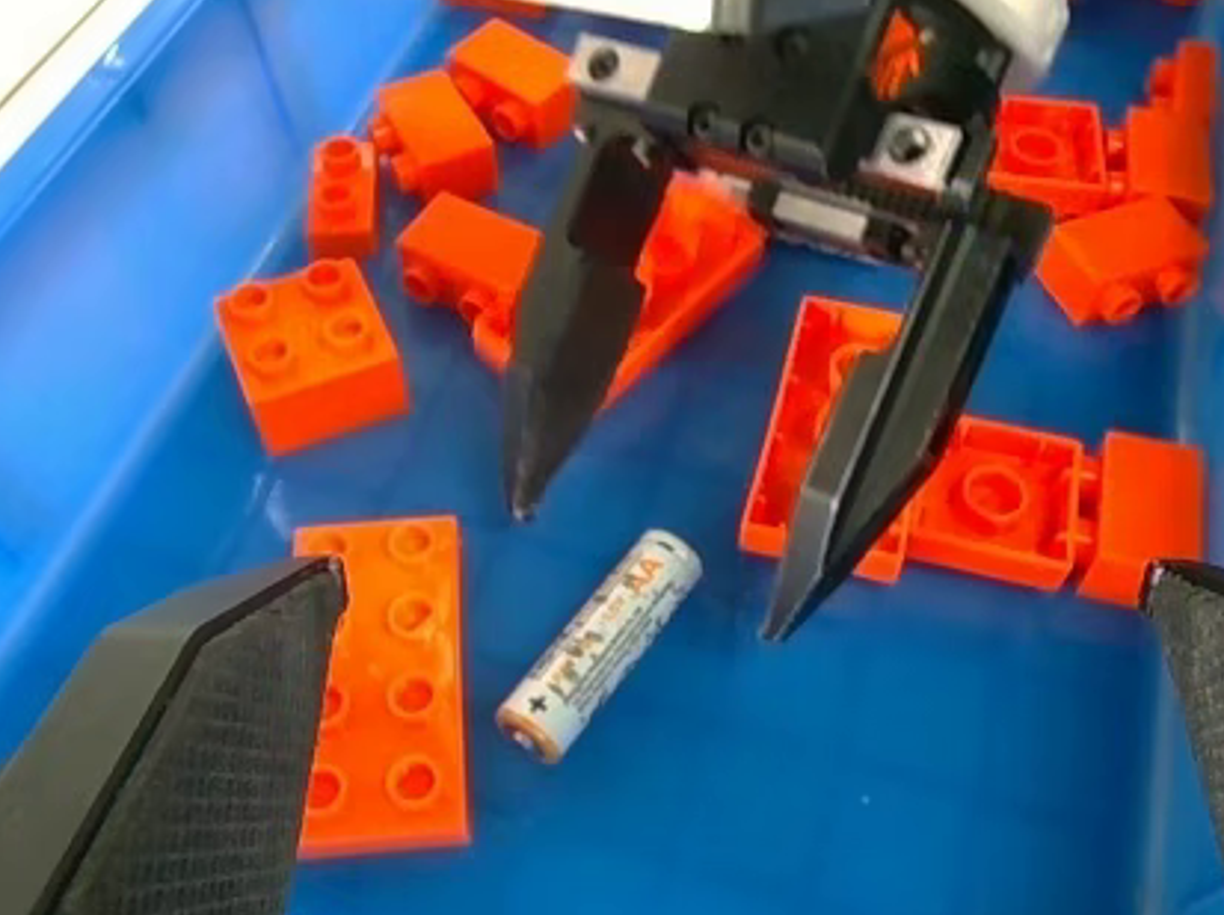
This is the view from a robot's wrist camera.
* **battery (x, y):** [603, 647]
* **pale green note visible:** no
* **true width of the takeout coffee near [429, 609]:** can't see any takeout coffee
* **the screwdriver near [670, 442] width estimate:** not found
